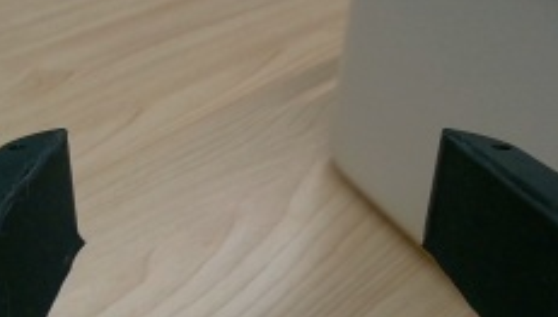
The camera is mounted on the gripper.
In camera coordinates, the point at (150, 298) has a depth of 23.8 centimetres.
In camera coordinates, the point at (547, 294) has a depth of 8.0 centimetres.
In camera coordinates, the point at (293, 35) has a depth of 39.7 centimetres.
